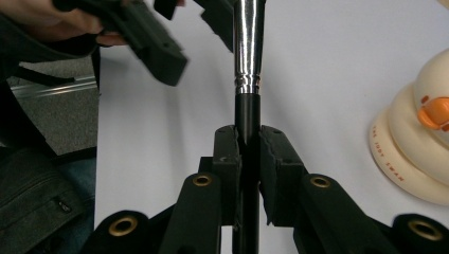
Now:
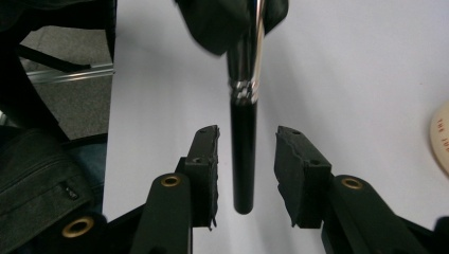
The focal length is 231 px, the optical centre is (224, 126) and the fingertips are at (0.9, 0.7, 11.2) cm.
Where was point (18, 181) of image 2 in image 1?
[13, 199]
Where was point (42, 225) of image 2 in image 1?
[38, 238]
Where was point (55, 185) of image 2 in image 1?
[48, 200]
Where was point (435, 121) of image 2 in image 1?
[372, 127]
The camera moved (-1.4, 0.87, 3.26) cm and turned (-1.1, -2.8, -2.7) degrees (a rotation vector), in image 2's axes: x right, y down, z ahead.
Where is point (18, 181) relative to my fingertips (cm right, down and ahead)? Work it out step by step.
Same point in image 1: (13, 199)
Lens distortion: small
Without the rotation = (13, 199) rotated by (1.1, 2.8, 2.7) degrees = (31, 182)
Disparity in x = 31 − 18 = 13 px
Pixels from centre = 31 − 224 = -193 px
Depth = (focal length × move right − pixels from centre × move ahead) ÷ disparity = (231 × (-1.4) − (-193) × 3.26) ÷ 13 = (-323.4 − (-629.18)) ÷ 13 = 305.78 ÷ 13 = 23.5 cm
Right of the camera = (x − centre x) × depth ÷ focal length = (18 − 224) × 23.5 ÷ 231 = -21.0 cm
Down from the camera = (y − centre y) × depth ÷ focal length = (181 − 126) × 23.5 ÷ 231 = 5.6 cm
Offset = (right, down, depth) − fingertips = (-21.0, 5.6, 23.5) − (0.9, 0.7, 11.2) = (-21.9, 4.9, 12.3) cm
Would closing now pinch that exact spot? no
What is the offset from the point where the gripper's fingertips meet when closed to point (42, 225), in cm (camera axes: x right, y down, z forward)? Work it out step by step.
Same point in image 1: (38, 238)
Lens distortion: small, but the shift is too small to rely on once the turn is undone
Depth ≈ 21.5 cm
Right of the camera ≈ -17.1 cm
Down from the camera ≈ 9.3 cm
Offset = (right, down, depth) − fingertips = (-17.1, 9.3, 21.5) − (0.9, 0.7, 11.2) = (-18.0, 8.6, 10.3) cm
Would closing now pinch that exact spot? no
